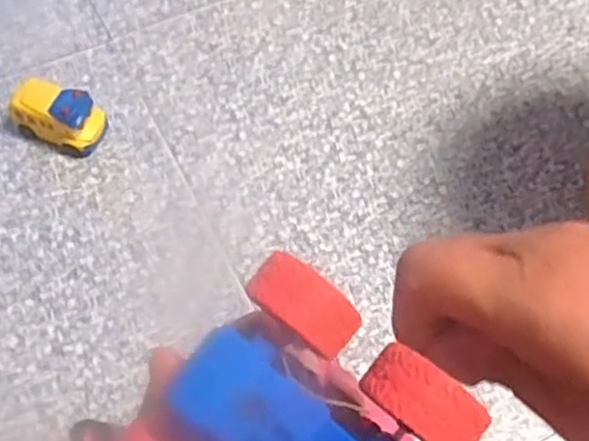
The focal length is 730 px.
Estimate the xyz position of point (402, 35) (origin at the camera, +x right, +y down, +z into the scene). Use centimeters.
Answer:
(13.0, -22.3, 88.1)

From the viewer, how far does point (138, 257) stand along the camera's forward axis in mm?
721

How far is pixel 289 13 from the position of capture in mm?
888

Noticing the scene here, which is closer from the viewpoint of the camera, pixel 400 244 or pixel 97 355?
pixel 97 355

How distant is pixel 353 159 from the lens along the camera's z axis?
2.582ft

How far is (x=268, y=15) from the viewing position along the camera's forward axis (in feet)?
2.904

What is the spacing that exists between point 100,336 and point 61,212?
0.144 m

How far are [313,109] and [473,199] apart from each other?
202 millimetres

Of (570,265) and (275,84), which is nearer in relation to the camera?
(570,265)

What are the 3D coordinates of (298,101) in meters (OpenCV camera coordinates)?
(0.005, -0.133, 0.821)

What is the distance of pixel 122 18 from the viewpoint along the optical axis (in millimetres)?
876

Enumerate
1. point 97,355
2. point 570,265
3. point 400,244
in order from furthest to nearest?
point 400,244 → point 97,355 → point 570,265

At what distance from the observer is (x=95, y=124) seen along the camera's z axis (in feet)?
2.527

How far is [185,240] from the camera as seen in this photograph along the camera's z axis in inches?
28.83

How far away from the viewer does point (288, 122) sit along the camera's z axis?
0.808 meters

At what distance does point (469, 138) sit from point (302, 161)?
7.49 inches

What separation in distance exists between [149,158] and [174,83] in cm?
10.7

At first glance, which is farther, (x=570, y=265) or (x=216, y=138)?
(x=216, y=138)

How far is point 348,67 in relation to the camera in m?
0.852

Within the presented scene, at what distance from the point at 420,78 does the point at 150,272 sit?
0.383 meters

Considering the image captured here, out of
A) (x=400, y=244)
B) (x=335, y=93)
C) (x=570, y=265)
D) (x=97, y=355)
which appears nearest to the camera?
(x=570, y=265)

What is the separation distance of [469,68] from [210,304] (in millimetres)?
420

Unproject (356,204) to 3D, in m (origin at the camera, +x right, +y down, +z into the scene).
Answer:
(0.065, -0.017, 0.761)
